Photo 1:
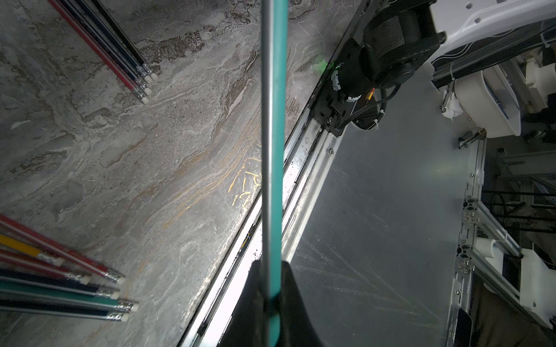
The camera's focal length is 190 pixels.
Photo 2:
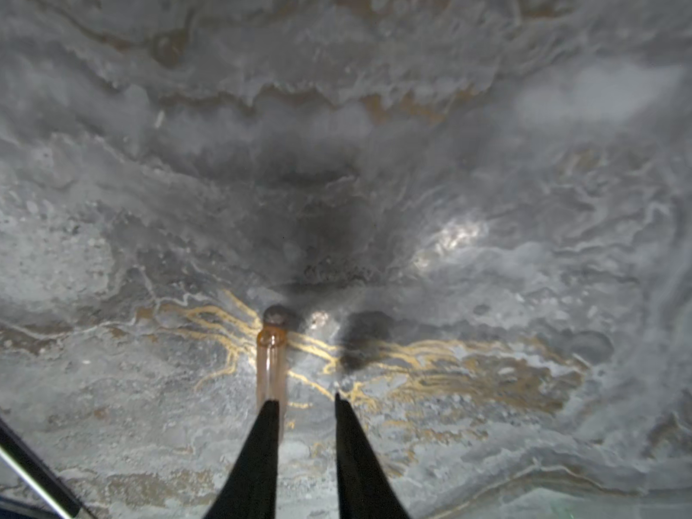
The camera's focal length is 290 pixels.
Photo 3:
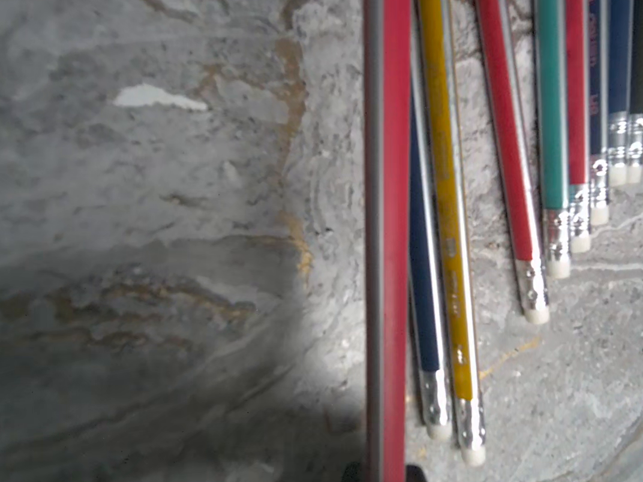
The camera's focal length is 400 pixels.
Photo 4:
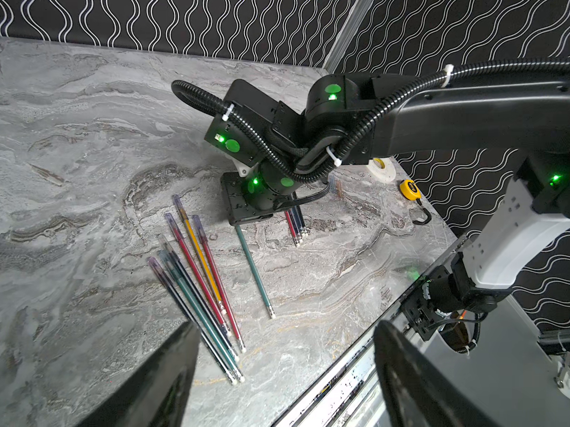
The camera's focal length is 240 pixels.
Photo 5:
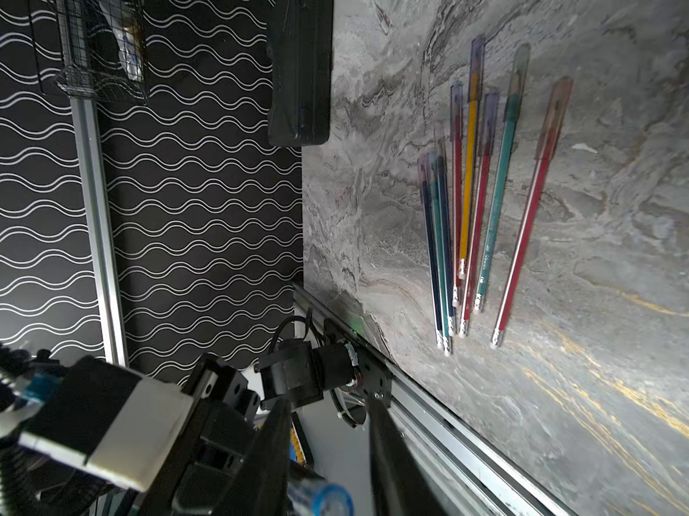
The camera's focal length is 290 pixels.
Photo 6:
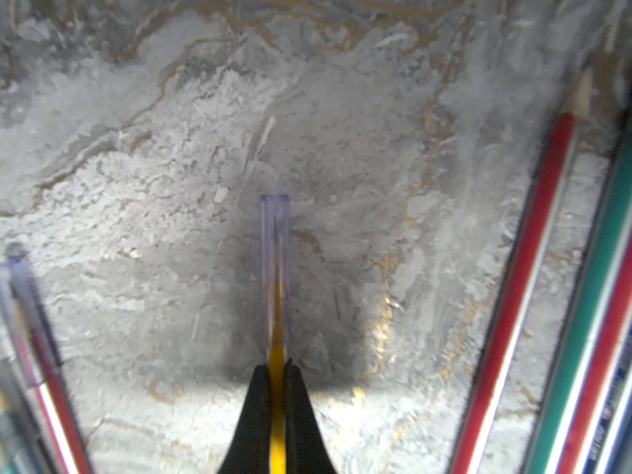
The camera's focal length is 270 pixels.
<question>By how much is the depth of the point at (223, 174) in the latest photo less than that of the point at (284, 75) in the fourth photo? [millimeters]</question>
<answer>659 mm</answer>
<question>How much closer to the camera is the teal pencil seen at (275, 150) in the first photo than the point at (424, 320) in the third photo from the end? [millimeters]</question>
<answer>418 mm</answer>
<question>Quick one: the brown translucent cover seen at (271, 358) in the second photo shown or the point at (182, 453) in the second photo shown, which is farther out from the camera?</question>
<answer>The point at (182, 453) in the second photo shown</answer>
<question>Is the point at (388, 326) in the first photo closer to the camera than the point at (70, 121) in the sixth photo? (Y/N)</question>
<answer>N</answer>
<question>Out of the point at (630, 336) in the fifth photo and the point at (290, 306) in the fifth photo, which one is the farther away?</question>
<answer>The point at (290, 306) in the fifth photo</answer>
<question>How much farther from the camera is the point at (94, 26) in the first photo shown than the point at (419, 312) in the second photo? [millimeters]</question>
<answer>120 mm</answer>
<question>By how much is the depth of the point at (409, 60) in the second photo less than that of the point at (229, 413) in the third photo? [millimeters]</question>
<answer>21 mm</answer>
